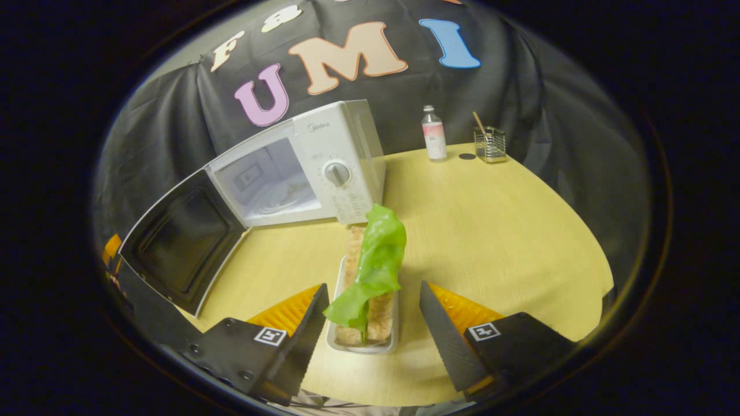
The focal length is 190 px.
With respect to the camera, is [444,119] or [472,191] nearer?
[472,191]

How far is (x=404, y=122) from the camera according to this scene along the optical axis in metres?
0.563

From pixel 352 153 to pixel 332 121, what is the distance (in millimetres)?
65

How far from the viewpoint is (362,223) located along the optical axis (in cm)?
37.1

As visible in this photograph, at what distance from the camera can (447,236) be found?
28.4 centimetres

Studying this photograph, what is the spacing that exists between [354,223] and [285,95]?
616 millimetres

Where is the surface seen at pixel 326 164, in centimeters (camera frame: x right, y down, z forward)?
(-7.2, -8.5, 27.9)

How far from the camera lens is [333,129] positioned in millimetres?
241

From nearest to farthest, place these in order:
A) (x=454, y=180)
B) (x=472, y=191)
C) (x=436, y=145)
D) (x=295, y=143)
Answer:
(x=295, y=143) → (x=472, y=191) → (x=454, y=180) → (x=436, y=145)

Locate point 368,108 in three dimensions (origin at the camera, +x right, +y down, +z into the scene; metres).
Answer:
(-0.011, -0.316, 0.425)

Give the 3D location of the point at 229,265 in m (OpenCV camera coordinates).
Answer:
(-0.373, 0.158, 0.358)

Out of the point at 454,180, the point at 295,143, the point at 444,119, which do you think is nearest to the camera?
the point at 295,143

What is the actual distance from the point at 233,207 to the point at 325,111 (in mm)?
381

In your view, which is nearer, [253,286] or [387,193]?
[253,286]

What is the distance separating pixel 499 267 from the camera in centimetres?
20.4

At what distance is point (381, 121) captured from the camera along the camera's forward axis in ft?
1.863

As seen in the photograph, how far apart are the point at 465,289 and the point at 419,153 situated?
53.0 cm

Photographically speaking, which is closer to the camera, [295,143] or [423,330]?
[423,330]

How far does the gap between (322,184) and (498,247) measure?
0.311m

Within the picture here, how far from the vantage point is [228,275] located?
0.328 metres

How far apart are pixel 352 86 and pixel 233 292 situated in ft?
2.438

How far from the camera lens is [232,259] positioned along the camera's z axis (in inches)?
14.75

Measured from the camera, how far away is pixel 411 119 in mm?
550
